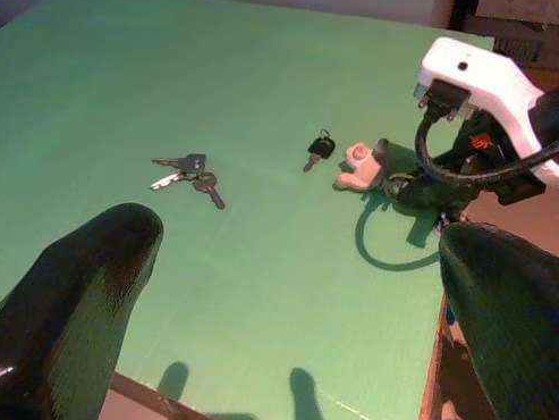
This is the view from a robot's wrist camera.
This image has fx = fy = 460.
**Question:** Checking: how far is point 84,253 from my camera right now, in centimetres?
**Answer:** ~7.3cm.

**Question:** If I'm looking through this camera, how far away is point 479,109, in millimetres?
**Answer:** ~275mm.

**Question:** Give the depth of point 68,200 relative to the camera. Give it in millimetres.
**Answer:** ~381mm.

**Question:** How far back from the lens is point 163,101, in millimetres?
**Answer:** ~454mm.

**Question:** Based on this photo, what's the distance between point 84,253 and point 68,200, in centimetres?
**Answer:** ~34.2cm.

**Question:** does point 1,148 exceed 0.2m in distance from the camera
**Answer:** Yes.

